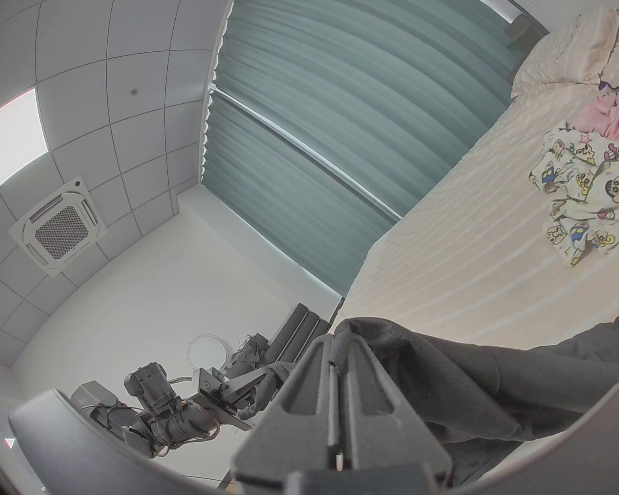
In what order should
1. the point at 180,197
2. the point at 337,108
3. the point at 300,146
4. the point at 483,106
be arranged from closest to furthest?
the point at 483,106, the point at 337,108, the point at 300,146, the point at 180,197

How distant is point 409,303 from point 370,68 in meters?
1.590

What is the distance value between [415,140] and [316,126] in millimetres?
869

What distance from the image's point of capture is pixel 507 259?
34.1cm

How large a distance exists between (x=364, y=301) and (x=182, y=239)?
2.876 metres

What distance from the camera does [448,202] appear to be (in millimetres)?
822

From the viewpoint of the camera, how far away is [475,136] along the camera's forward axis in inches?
41.21

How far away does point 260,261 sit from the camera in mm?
2792

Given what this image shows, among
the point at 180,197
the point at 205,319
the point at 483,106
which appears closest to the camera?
the point at 483,106

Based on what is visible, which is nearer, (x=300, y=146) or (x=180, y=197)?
(x=300, y=146)

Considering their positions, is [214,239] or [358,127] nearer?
[358,127]

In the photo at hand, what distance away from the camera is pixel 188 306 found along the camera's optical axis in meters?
2.449

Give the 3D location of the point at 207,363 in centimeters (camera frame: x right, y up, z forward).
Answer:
(-121.9, -137.7, 215.6)

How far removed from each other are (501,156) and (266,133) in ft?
6.645

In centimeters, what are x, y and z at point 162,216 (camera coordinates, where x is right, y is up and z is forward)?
(-228.2, 43.5, 278.9)

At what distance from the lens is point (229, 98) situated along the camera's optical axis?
6.140ft

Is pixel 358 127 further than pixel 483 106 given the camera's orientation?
Yes

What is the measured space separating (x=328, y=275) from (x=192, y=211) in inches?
85.67

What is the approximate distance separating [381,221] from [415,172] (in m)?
0.594

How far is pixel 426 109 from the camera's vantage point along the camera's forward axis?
112.3cm

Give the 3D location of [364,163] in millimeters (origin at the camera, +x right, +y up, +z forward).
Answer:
(469, 728, 1634)

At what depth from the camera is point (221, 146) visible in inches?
93.50

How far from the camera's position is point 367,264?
1.496m
